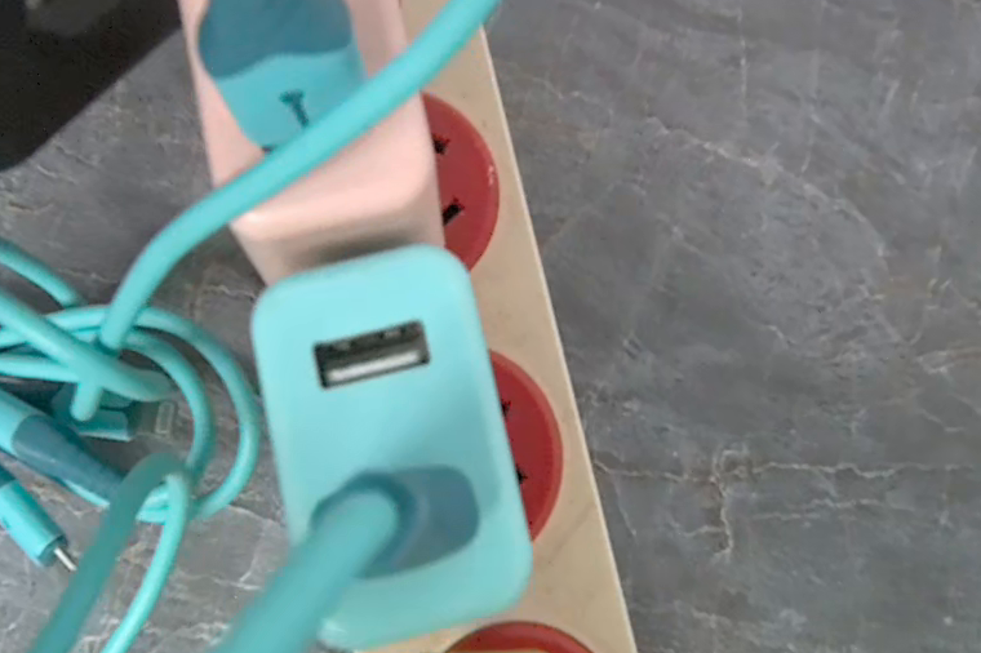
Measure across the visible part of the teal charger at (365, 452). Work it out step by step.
Physical size ≈ 2.7 cm
Edge pixels: (276, 473), (502, 422)
Size in the image = √((502 − 276)² + (473 − 422)²) = 232 px
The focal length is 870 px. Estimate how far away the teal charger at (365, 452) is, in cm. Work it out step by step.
Distance from the camera = focal length × physical size ÷ size in the image = 870 × 2.7 ÷ 232 = 10.1 cm
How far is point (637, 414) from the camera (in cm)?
18.6
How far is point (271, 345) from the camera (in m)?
0.102
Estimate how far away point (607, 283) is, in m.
0.189
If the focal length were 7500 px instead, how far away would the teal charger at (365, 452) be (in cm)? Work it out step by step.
Distance from the camera = focal length × physical size ÷ size in the image = 7500 × 2.7 ÷ 232 = 87.3 cm
